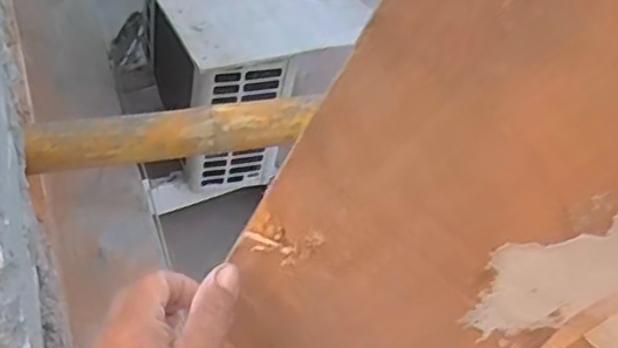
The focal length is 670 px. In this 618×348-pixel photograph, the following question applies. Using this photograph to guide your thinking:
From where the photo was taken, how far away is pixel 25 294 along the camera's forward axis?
592 mm

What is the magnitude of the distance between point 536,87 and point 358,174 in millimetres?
105

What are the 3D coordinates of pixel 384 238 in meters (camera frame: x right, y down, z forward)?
(0.045, 0.040, 0.421)

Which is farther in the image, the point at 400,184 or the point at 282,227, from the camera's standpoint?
the point at 282,227

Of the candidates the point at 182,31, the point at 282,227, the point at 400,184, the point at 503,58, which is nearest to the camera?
the point at 503,58

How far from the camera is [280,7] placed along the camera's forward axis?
5.255 ft

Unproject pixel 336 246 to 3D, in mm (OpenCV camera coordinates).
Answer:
(17, 48, 441)

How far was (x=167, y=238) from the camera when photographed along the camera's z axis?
6.737 feet

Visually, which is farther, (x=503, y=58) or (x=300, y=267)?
(x=300, y=267)

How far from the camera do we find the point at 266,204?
1.431 ft

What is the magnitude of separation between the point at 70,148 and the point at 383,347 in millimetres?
536

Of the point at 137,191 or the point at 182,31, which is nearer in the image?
the point at 182,31

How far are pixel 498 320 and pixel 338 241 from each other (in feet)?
0.38

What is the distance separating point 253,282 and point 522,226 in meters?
0.19

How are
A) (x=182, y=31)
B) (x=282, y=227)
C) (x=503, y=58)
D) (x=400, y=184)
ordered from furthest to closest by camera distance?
(x=182, y=31) → (x=282, y=227) → (x=400, y=184) → (x=503, y=58)

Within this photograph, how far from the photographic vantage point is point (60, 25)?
2214mm

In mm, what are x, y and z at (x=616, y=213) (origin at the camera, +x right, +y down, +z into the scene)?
(154, 22, 369)

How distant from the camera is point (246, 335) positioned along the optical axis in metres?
0.54

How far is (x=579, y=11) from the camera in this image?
299 mm

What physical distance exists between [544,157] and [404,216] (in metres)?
0.08

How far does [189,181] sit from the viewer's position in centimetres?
191.4

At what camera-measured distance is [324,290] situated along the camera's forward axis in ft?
1.56

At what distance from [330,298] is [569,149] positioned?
201 mm
